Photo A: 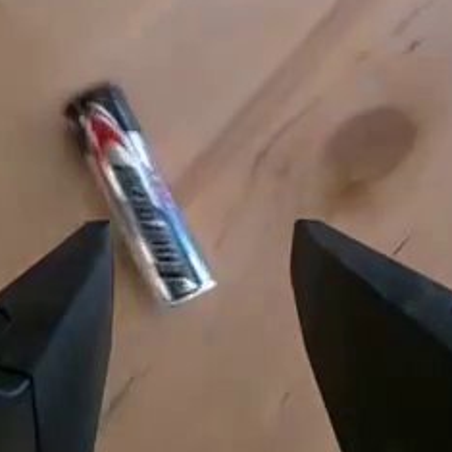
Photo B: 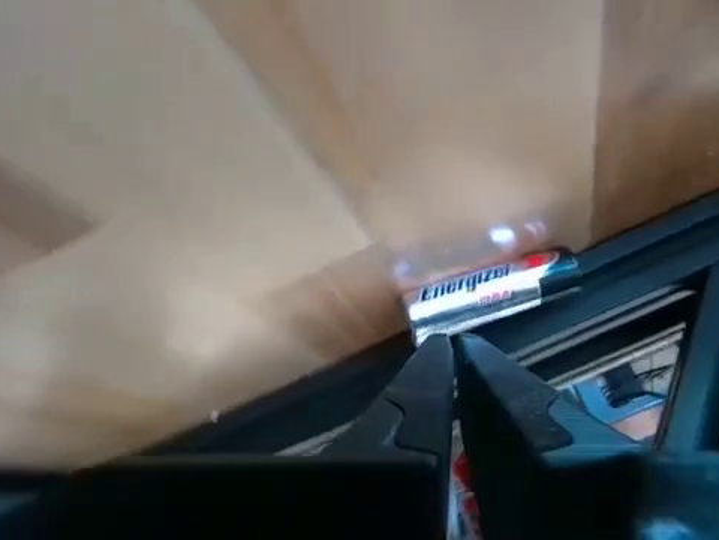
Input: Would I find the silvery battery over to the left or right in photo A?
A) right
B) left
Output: B) left
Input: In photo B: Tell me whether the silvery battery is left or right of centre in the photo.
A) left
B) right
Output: B) right
